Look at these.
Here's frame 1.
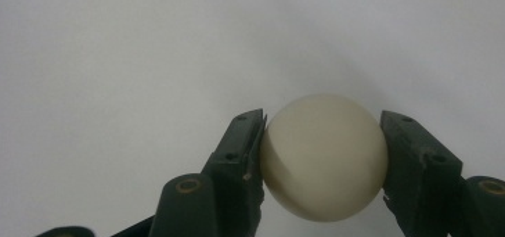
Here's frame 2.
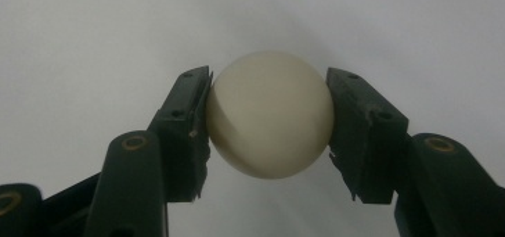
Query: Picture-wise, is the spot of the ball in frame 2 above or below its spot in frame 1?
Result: above
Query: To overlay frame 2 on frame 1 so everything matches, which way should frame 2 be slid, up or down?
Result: down
